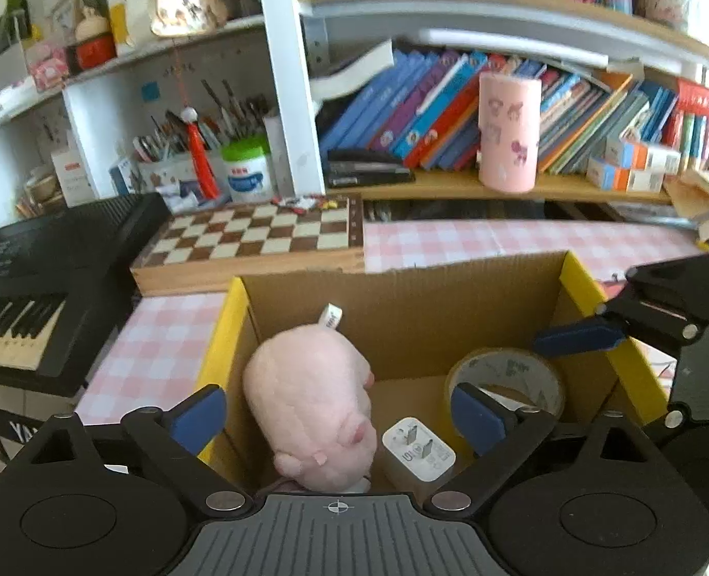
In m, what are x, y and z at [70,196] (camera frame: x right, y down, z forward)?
(-0.574, -0.189, 0.612)

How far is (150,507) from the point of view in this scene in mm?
52

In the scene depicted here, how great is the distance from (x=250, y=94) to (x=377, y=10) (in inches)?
12.37

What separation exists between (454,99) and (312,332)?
434mm

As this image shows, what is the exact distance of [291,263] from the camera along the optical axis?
39.5 centimetres

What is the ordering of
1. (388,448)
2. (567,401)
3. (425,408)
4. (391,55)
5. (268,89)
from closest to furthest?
(388,448), (567,401), (425,408), (391,55), (268,89)

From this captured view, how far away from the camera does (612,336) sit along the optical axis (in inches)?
5.98

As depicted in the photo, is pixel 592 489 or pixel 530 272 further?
pixel 530 272

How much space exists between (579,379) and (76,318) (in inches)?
19.90

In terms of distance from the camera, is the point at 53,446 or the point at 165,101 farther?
the point at 165,101

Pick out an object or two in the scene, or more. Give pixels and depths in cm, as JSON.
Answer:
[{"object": "black keyboard", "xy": [24, 275], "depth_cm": 44.9}, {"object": "pink checked cloth", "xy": [153, 352], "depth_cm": 35.3}, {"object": "pink plush pig", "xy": [310, 398], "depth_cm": 19.0}, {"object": "open cardboard box", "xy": [406, 311], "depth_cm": 26.1}, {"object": "wooden chessboard", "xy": [256, 239], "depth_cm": 42.5}, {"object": "pink cylinder", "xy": [509, 135], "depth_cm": 44.5}]

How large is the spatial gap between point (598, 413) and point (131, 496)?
243mm

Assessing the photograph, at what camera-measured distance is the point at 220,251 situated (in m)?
0.41

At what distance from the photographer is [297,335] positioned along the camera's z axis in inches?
8.82

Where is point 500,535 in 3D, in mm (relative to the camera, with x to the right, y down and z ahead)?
(24, 39, 49)

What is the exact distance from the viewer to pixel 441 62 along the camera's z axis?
467mm

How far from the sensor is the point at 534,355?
26.2 cm

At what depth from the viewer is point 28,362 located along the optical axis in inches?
13.08
